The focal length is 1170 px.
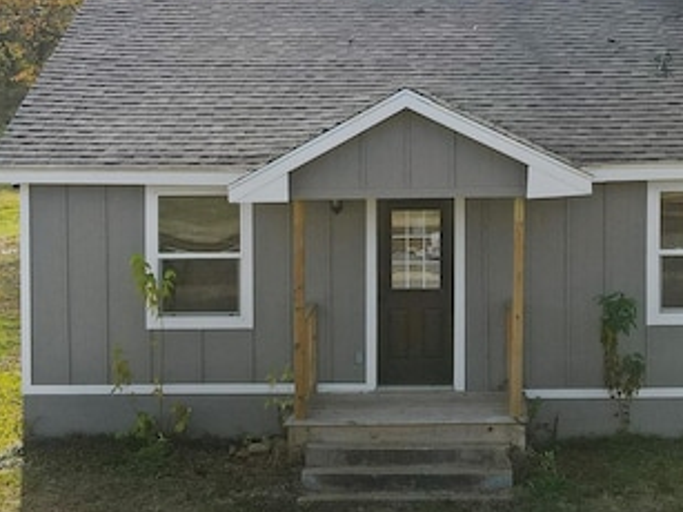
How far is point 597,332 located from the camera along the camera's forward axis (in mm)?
10992

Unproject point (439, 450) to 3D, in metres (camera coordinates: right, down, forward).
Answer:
(0.83, 1.64, 9.87)

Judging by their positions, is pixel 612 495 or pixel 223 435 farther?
pixel 223 435

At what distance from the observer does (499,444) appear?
9.97 m

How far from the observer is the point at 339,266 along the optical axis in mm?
11283

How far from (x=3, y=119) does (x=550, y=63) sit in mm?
33040

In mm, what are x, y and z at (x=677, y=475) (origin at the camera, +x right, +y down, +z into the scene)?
(2874, 1883, 9829)

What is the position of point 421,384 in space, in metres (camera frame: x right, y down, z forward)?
(0.78, 1.23, 11.32)

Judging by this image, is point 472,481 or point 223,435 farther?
point 223,435

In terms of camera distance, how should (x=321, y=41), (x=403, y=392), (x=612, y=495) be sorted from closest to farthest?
(x=612, y=495), (x=403, y=392), (x=321, y=41)

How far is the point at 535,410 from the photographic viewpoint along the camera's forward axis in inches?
419

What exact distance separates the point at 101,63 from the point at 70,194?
2188 mm

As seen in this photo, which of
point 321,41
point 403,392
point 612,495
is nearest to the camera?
point 612,495

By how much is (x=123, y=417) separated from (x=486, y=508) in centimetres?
391

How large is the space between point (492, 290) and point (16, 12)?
20.9 m

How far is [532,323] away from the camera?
11.0 metres

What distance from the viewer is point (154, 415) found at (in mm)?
11431

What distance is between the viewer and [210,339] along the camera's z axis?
11.3 metres

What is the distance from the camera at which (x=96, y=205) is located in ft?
37.2

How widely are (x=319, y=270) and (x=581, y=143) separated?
280cm

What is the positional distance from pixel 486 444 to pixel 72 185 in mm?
4571

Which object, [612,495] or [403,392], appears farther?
[403,392]

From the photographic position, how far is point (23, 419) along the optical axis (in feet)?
38.0
